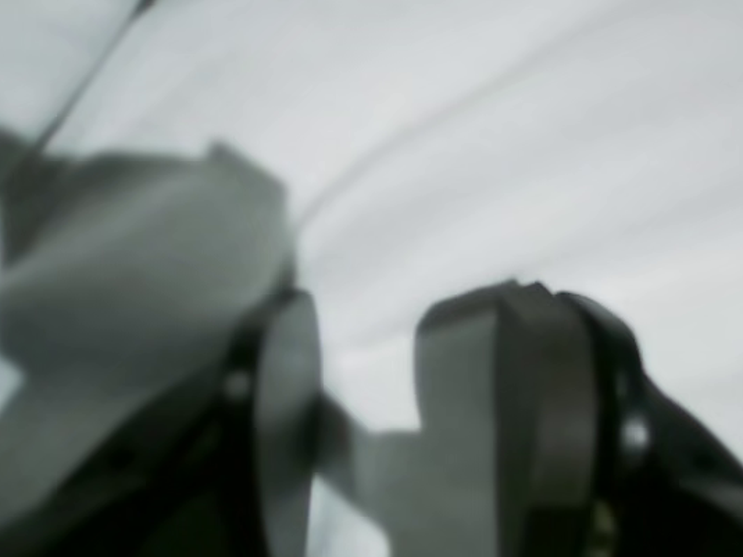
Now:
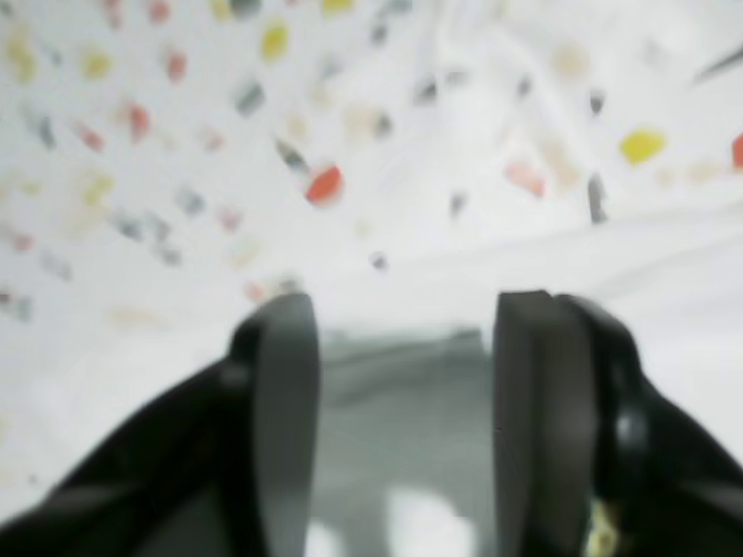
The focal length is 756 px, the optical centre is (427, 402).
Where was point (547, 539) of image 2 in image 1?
on the gripper
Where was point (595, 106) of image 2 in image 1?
out of view
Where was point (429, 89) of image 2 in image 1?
out of view
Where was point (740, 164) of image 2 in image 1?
out of view
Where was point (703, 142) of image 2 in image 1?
out of view
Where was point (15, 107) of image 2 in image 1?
out of view
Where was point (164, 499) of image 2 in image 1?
on the gripper
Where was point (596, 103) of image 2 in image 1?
out of view
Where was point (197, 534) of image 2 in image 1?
on the gripper
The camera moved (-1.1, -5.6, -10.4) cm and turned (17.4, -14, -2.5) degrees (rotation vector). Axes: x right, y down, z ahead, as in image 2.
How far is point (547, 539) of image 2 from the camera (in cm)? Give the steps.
In image 1: it moves with the camera, so can't triangulate
Depth by eye: about 8.9 cm
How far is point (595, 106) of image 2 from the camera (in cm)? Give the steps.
In image 1: out of view, so can't triangulate
Depth by eye: about 20.9 cm
